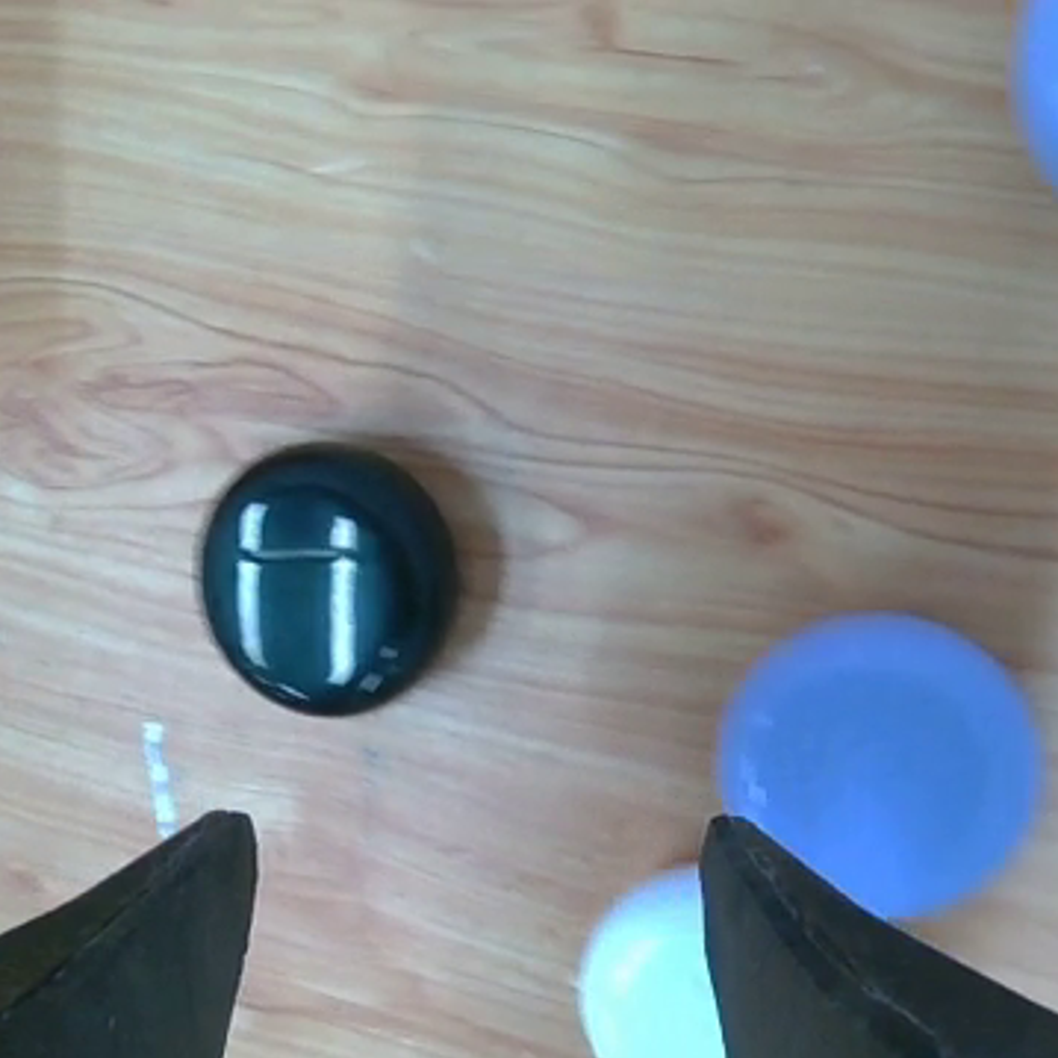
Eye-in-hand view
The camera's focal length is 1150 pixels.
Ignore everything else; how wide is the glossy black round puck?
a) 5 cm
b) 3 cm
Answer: a
